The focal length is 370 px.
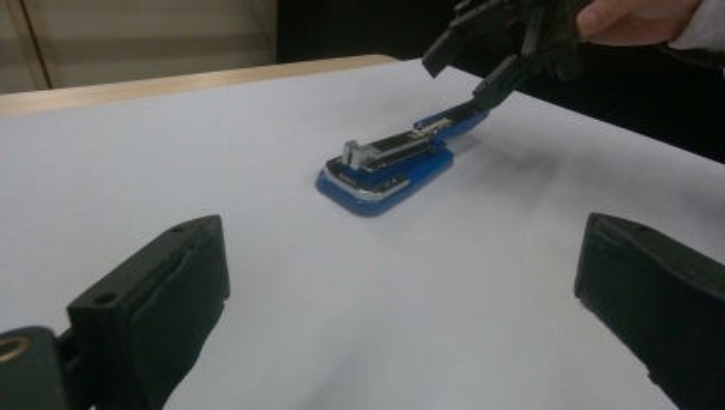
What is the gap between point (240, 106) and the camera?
359 mm

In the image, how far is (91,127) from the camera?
0.285 meters

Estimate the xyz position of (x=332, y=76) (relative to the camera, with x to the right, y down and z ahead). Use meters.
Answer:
(-0.039, -0.166, 0.475)

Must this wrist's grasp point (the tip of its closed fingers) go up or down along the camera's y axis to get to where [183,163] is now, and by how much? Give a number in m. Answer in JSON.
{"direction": "up", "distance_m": 0.038}

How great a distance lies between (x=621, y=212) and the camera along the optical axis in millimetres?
327

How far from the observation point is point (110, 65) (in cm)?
133.4

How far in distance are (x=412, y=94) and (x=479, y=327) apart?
0.347 metres

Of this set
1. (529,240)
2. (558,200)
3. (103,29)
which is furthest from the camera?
(103,29)

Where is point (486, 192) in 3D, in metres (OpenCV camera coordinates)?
(0.104, -0.011, 0.313)

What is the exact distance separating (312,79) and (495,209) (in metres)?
0.279

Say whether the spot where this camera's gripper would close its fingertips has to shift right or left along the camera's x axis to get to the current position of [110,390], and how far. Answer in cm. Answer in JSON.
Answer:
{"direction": "left", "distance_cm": 4.9}

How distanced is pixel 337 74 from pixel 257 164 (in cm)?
24.7

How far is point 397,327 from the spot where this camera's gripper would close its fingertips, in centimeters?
9.3

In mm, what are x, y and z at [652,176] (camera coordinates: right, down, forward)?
(319, -31, 406)

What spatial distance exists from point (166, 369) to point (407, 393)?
0.400 ft

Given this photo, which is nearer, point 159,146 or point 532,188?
point 159,146

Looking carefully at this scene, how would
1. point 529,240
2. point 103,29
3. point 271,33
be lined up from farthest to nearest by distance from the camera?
point 271,33, point 103,29, point 529,240

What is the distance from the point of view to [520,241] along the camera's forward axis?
0.867 feet

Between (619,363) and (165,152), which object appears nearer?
(619,363)

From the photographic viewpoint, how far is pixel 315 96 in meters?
0.412

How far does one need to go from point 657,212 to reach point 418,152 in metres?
0.236

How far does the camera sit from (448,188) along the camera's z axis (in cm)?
30.6

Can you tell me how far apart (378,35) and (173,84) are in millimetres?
993

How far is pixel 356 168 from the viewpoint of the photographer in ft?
0.830

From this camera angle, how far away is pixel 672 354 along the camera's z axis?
0.219ft

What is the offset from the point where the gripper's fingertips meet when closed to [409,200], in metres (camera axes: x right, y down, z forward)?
(0.026, -0.011, 0.168)

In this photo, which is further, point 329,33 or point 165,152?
point 329,33
